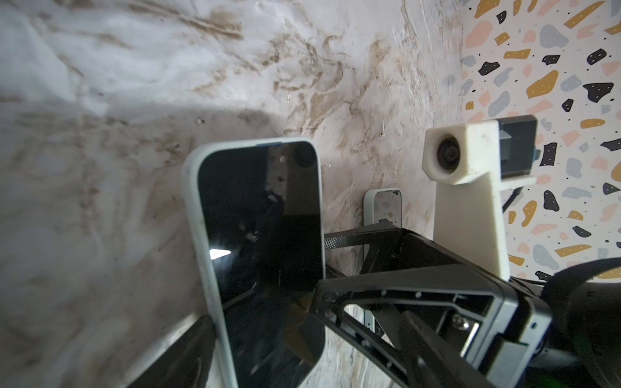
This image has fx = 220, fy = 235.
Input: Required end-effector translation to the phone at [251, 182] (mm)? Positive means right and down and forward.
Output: -24, -52, 26
